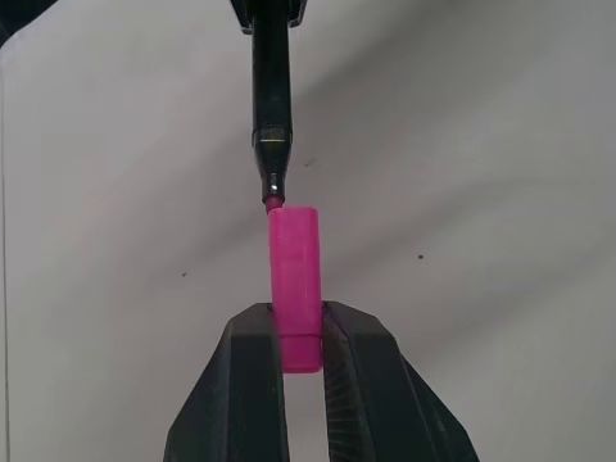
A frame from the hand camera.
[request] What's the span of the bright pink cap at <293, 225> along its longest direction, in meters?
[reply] I make the bright pink cap at <293, 225> about 0.033 meters.
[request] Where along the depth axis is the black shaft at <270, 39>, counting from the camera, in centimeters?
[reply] I'd estimate 12.7 centimeters.
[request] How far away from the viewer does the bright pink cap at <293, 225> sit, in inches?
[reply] 4.0 inches.
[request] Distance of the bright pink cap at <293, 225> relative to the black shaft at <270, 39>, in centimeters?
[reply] That's roughly 5.5 centimeters.
